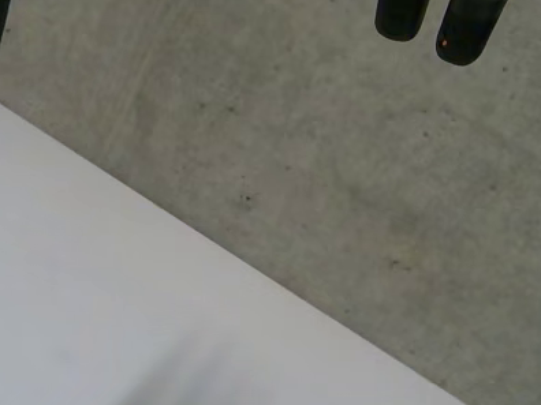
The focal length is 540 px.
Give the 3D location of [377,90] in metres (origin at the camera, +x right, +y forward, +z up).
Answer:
(0.128, 0.649, 0.134)

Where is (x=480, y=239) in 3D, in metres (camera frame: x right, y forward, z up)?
(0.249, 0.660, -0.044)

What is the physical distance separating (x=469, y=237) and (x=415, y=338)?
0.15 meters

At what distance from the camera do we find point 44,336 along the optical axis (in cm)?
42.0

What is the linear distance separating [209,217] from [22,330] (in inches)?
13.61

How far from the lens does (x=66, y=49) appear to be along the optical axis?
72.5 centimetres

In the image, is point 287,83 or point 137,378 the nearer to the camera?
point 137,378

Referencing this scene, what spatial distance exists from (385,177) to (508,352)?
26.2 centimetres

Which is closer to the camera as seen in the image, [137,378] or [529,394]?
[137,378]

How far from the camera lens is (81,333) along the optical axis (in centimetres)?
44.6

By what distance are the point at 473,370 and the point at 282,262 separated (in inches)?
10.73

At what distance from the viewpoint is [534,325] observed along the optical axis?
2.192 feet

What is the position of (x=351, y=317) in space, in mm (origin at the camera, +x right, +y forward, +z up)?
(105, 715, -149)

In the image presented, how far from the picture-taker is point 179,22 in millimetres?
683

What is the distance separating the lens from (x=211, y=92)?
0.69 metres

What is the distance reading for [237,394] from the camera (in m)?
0.48

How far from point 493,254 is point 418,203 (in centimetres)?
10.6

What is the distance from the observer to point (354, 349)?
683 millimetres

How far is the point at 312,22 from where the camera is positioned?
648mm

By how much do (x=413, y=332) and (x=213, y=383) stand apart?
12.79 inches

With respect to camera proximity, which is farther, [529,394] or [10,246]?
[529,394]
